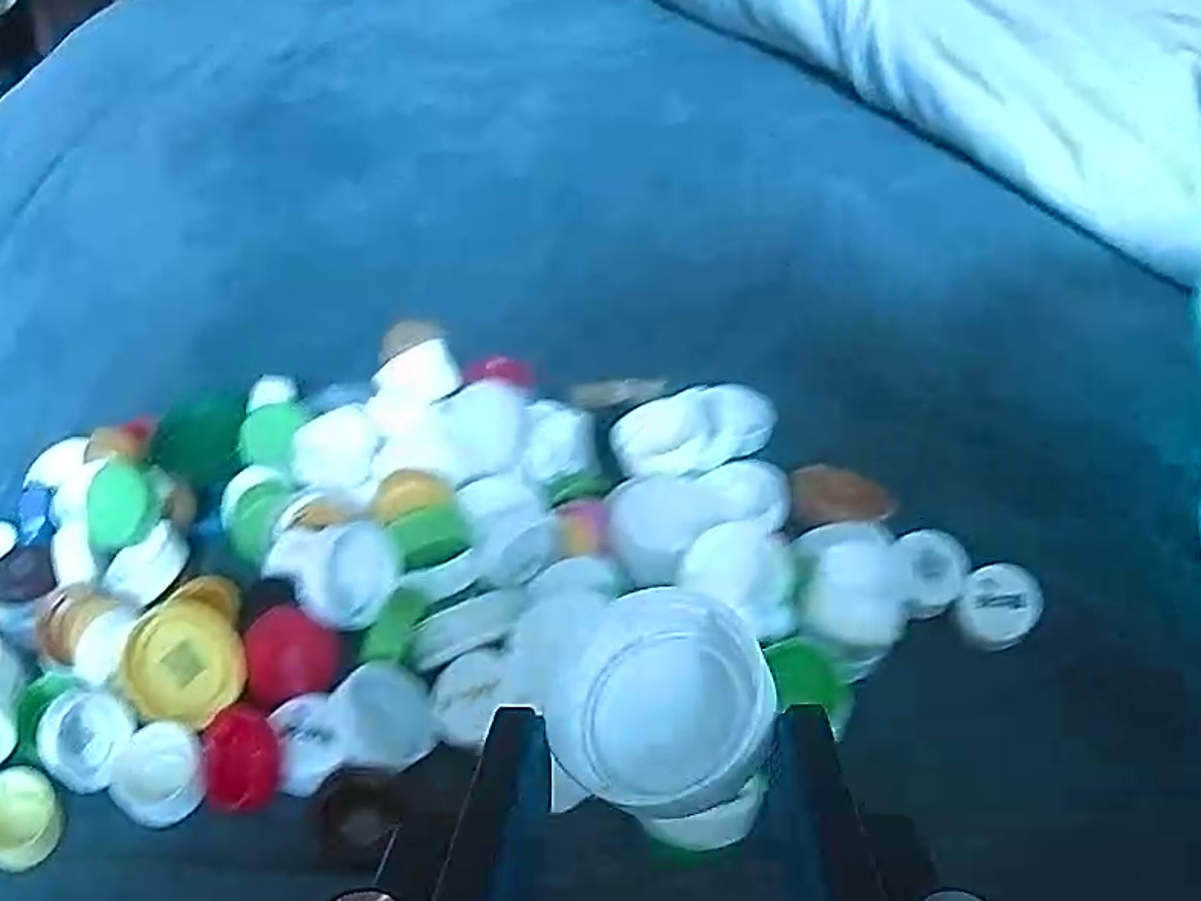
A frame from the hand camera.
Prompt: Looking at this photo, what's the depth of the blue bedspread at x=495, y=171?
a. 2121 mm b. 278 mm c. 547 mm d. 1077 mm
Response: c. 547 mm

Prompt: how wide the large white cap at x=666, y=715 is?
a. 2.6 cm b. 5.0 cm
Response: a. 2.6 cm

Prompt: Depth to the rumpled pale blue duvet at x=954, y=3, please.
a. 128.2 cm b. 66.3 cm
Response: b. 66.3 cm

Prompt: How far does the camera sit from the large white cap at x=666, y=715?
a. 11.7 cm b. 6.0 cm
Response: a. 11.7 cm

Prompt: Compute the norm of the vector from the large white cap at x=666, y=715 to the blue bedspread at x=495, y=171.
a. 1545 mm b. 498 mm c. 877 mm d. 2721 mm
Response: b. 498 mm

